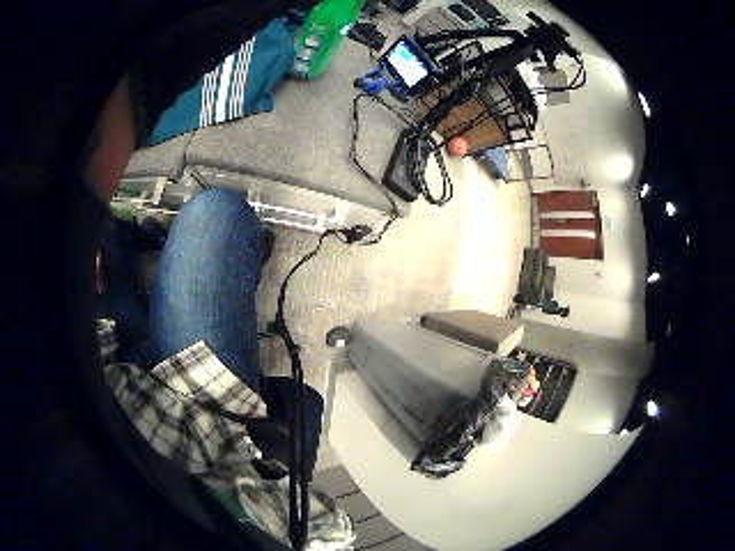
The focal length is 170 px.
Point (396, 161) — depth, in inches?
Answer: That's 10.7 inches.
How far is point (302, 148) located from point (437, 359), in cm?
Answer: roughly 72.5 centimetres
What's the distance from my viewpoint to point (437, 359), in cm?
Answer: I'd say 57.5 centimetres.
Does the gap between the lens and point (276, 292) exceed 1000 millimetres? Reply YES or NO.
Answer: NO
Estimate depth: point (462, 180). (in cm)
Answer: The depth is 140.1 centimetres.
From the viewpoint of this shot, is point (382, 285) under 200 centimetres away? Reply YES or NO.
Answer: YES
